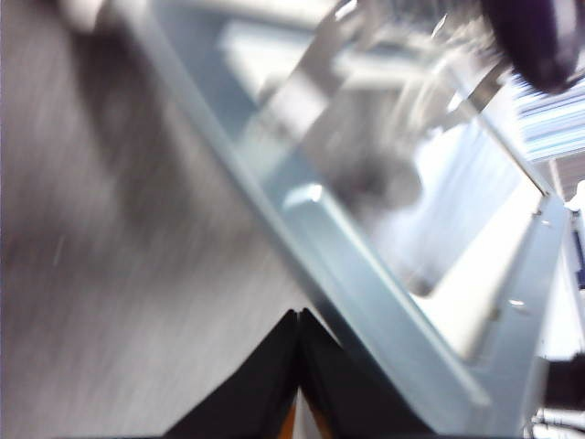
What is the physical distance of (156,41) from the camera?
0.134 meters

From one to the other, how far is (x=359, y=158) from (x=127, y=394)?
0.681 feet

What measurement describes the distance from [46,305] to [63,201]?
34 millimetres

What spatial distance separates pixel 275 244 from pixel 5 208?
0.083 metres

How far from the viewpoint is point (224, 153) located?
122 mm

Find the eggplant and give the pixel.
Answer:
(539, 37)

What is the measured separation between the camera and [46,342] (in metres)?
0.128

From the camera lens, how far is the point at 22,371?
0.122 m

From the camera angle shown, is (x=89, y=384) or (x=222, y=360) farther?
(x=222, y=360)

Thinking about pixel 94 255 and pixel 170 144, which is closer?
pixel 94 255

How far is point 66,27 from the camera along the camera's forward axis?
14.9cm

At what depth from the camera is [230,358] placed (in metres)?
0.181

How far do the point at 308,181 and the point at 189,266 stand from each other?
0.072 m

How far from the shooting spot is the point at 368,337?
104mm

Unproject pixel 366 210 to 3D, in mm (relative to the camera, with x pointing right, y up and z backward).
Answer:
(46, 6, -290)

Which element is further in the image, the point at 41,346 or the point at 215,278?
the point at 215,278

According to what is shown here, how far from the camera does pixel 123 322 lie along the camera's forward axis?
14.7 cm

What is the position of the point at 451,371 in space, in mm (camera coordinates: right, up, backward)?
(43, -43, -118)
